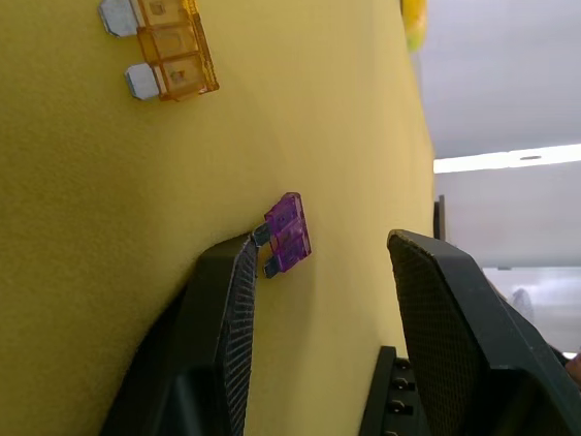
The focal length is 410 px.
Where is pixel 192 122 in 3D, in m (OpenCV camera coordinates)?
(-0.019, -0.019, 0.078)

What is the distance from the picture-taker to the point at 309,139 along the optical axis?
5.11 inches

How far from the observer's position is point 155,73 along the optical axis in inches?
2.58

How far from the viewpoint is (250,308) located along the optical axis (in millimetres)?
82

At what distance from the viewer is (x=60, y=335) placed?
0.176 feet

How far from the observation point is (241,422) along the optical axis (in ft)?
0.23

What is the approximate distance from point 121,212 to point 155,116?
0.73 inches

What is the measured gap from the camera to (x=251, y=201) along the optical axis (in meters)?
0.10

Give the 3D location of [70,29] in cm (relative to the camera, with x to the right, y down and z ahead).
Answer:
(-3.1, -2.7, 5.6)

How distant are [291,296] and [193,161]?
0.05 m

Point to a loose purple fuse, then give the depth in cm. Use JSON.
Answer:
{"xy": [287, 236], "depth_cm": 10.1}

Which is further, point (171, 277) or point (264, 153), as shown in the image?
point (264, 153)

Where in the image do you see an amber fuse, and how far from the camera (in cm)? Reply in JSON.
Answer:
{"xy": [166, 40], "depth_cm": 6.6}

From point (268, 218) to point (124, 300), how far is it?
44 millimetres

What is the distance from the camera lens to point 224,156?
87 millimetres

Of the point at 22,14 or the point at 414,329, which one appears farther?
the point at 414,329

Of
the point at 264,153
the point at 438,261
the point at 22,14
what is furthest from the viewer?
the point at 264,153

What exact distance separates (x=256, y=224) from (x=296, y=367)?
41 mm

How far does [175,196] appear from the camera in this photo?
0.237 feet
